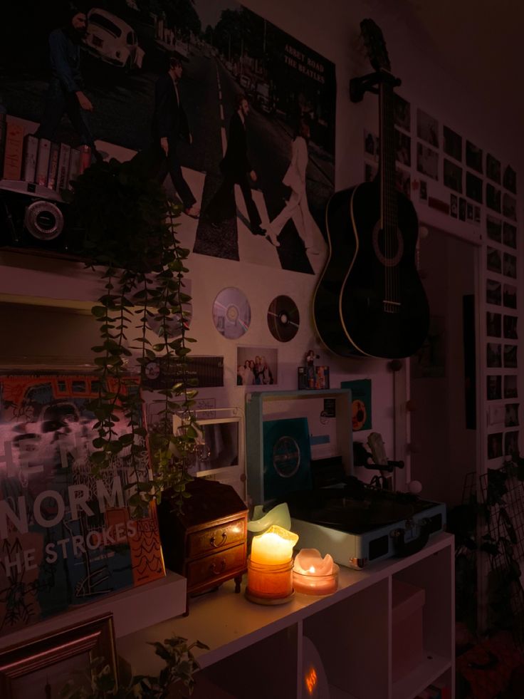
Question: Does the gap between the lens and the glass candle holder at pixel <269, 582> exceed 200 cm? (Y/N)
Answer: N.

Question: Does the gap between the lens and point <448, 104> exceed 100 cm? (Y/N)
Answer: Y.

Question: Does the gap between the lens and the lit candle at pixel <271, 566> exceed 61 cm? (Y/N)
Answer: Y.

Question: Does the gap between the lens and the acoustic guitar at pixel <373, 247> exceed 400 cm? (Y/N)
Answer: N.

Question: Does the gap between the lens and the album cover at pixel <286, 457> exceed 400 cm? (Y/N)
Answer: N.

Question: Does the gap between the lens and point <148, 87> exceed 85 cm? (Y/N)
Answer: Y.

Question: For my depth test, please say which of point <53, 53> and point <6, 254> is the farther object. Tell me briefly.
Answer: Farther: point <53, 53>

